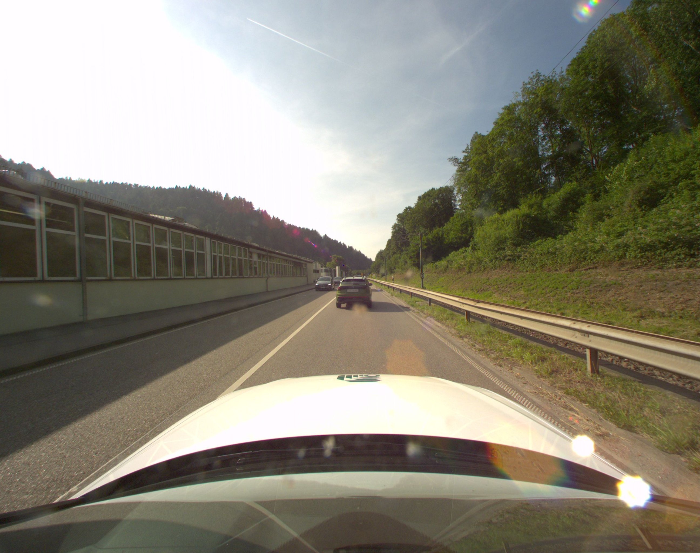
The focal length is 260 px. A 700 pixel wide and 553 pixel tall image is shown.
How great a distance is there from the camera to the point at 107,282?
947 centimetres

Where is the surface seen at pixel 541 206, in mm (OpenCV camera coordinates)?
(19831, -7155, 27806)

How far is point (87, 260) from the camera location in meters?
8.68

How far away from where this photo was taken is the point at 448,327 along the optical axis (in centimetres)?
726

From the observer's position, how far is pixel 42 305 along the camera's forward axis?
7.51 m

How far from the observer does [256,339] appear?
653 cm

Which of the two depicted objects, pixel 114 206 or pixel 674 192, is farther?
pixel 674 192

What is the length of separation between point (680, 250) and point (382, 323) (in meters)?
14.4

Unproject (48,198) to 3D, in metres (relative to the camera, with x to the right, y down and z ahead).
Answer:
(-9.05, -2.23, 7.73)

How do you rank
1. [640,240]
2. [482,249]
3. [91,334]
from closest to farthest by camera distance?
[91,334] < [640,240] < [482,249]

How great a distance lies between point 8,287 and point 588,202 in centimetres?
3552

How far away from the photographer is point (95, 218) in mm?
9588

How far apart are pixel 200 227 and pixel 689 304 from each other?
22204 mm

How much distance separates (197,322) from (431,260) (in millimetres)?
53896

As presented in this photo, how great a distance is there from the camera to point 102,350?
5.67m

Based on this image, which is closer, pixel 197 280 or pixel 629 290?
pixel 629 290

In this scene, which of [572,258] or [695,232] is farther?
[572,258]

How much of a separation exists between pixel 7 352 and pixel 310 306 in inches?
375

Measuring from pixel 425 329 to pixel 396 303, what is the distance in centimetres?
690

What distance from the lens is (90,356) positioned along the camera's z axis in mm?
5201

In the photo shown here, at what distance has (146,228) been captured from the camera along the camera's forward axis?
11358 mm

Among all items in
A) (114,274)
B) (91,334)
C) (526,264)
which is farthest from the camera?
(526,264)

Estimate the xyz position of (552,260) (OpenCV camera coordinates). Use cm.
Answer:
(1471, -108, 1945)
